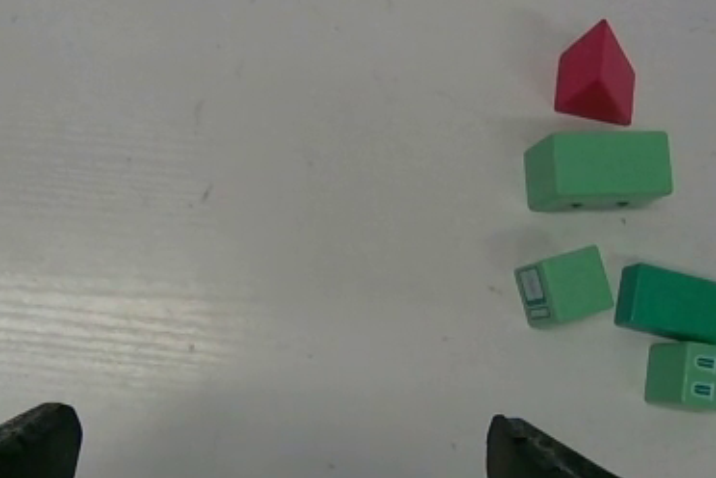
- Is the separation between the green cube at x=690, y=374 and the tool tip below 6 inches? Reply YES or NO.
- NO.
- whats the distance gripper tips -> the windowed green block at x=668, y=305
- 11.0 inches.
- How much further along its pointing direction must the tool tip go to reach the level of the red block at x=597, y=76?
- 9.0 inches.
